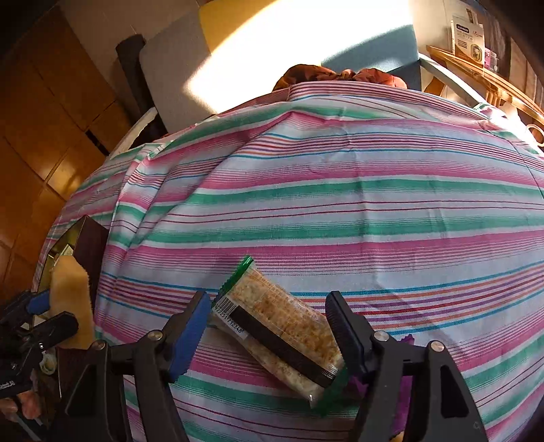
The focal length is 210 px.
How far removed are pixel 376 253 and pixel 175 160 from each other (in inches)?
12.21

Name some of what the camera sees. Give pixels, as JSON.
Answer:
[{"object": "sponge", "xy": [70, 289]}, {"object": "clear cracker packet", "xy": [282, 330]}]

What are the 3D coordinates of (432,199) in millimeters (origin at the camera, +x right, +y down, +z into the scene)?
(153, -35, 147)

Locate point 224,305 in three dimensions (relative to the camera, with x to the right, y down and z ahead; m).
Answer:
(-0.029, 0.046, 0.134)

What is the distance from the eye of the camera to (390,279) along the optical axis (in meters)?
0.132

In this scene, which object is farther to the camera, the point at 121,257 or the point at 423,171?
the point at 121,257

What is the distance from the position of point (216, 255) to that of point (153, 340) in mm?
117

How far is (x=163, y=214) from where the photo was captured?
23.6 cm

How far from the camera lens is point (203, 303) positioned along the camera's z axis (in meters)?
0.106

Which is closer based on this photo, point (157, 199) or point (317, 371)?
point (317, 371)

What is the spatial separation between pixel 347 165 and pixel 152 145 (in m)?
0.386

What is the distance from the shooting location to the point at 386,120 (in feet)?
0.692

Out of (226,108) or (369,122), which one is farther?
(226,108)

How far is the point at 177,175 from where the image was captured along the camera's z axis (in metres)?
0.265

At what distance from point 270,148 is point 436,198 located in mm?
188

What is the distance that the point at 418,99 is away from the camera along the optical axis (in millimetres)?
210

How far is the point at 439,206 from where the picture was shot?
141 mm

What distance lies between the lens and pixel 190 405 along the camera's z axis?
119 mm
